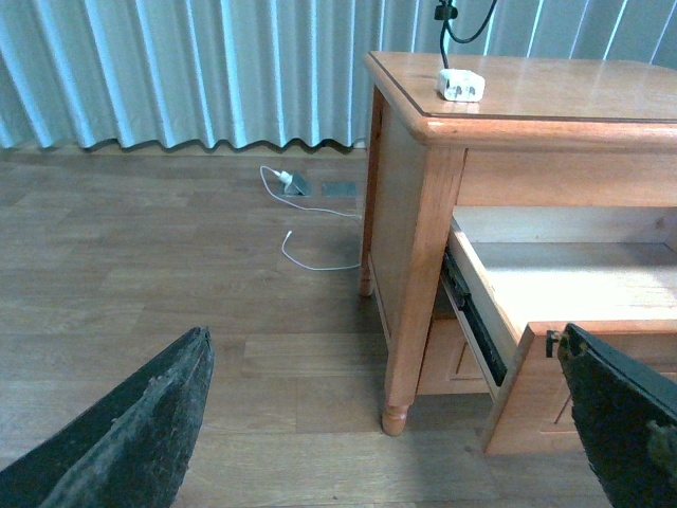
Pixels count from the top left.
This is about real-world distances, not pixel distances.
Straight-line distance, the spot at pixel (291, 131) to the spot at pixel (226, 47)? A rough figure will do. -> Just about 15 inches.
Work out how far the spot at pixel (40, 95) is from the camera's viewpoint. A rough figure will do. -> Depth: 61 inches.
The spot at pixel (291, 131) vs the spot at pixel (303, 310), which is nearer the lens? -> The spot at pixel (303, 310) is in front.
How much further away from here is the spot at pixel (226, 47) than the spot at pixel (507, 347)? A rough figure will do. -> The spot at pixel (226, 47) is farther by 44 inches.
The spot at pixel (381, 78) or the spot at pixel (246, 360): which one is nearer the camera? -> The spot at pixel (381, 78).
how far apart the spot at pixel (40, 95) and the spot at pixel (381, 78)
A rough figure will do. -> Looks like 62 inches.
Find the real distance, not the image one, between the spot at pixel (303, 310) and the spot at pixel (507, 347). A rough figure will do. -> Somewhere around 25 inches.
